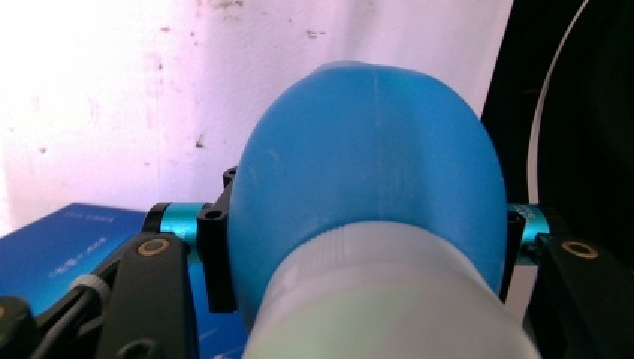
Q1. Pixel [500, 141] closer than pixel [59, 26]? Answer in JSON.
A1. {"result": false}

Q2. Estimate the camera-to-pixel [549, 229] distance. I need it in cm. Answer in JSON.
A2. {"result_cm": 9.3}

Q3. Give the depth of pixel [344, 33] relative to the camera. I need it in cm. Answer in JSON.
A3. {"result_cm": 27.7}

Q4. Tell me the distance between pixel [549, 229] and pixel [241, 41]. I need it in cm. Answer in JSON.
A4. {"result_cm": 26.6}

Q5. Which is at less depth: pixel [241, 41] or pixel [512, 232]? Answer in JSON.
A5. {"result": "pixel [512, 232]"}

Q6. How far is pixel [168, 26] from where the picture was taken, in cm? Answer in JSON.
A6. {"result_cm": 27.8}

